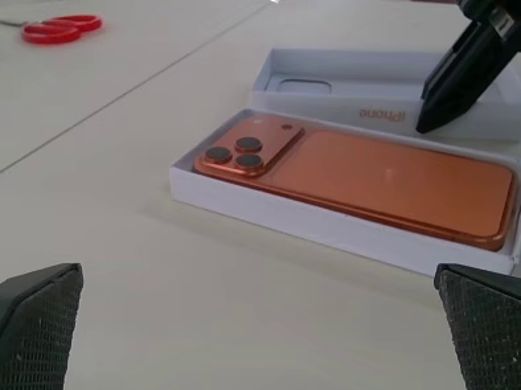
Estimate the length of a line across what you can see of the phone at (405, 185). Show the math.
Physical size: about 15.7 cm
Edge pixels: (216, 141), (512, 211)
Size in the image = sqrt((512 - 216)^2 + (211 - 141)^2) = 304 px
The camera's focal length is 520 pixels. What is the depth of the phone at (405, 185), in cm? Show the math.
Depth = focal length * physical size / size in the image = 520 * 15.7 / 304 = 26.9 cm
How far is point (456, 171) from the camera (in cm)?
27.0
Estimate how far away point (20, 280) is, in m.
0.09
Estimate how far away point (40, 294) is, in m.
0.08
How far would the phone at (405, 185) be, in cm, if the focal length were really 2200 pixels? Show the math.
Depth = focal length * physical size / size in the image = 2200 * 15.7 / 304 = 113.6 cm
